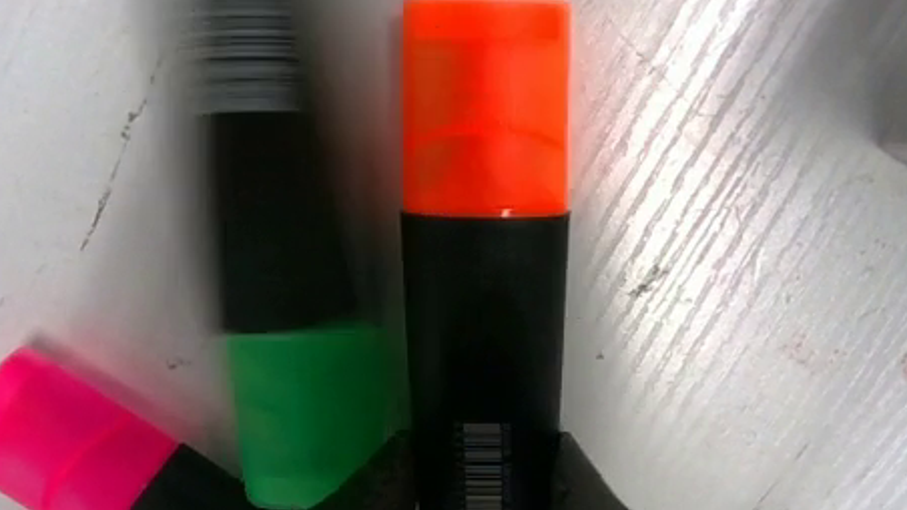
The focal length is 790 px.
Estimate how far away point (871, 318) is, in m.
0.142
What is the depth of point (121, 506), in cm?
13.8
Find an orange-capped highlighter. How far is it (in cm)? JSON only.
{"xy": [486, 59], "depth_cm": 11.1}
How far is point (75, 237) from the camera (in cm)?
14.1
